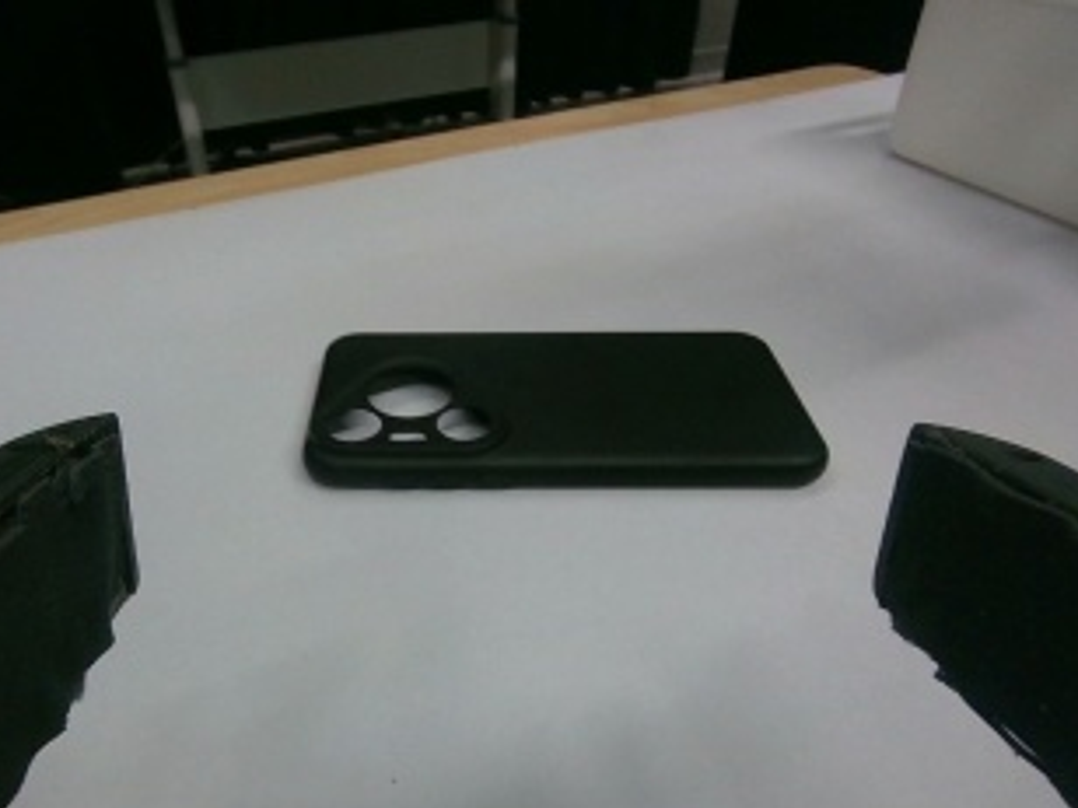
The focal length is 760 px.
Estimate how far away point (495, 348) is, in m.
0.279
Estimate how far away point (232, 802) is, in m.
0.164
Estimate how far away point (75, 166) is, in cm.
160.8
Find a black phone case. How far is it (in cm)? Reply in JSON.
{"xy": [554, 410], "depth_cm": 24.9}
